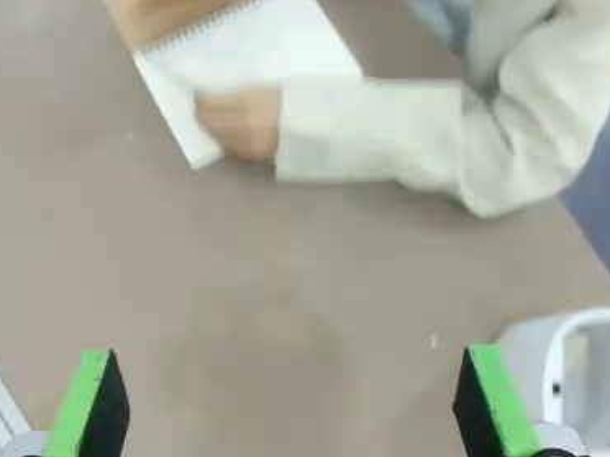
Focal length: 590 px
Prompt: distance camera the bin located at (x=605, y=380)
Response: 54 centimeters

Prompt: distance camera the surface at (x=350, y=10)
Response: 64 centimeters

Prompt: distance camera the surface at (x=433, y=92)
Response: 56 centimeters

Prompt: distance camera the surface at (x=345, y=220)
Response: 60 centimeters

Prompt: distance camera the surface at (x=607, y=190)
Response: 160 centimeters

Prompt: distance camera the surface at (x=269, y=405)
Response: 56 centimeters

